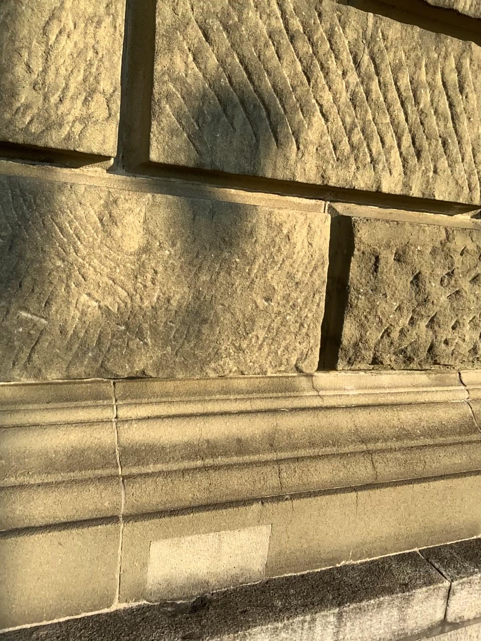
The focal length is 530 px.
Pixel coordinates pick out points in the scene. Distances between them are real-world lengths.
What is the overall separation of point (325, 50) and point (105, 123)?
0.58 meters

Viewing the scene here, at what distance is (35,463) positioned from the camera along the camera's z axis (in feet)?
3.93

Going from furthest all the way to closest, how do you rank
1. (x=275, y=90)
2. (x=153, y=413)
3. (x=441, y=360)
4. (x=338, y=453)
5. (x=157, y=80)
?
(x=441, y=360) > (x=338, y=453) > (x=153, y=413) > (x=275, y=90) > (x=157, y=80)

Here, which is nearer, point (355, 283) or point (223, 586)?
point (223, 586)

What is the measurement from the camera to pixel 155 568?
1.28 metres

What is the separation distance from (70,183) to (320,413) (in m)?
0.92

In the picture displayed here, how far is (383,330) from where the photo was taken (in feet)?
5.15

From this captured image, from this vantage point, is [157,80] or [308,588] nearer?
[157,80]

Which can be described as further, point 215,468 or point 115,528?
point 215,468

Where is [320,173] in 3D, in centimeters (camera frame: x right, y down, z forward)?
(21, -36, 138)

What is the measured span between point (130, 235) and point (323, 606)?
3.38 ft

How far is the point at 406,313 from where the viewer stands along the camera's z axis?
1.59m

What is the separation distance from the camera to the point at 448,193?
1.56 metres

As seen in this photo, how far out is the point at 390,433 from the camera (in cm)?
160

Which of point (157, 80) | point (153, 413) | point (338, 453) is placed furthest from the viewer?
point (338, 453)

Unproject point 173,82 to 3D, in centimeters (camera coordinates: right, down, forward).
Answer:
(-15, -51, 119)

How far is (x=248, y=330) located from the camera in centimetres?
139

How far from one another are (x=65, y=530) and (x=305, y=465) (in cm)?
62

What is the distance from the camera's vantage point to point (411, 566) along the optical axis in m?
1.52

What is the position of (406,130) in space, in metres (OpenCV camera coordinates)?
(0.45, -0.50, 1.45)

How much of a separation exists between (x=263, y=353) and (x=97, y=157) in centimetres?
63

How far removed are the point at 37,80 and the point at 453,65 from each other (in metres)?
1.11

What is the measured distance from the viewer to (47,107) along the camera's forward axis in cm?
111
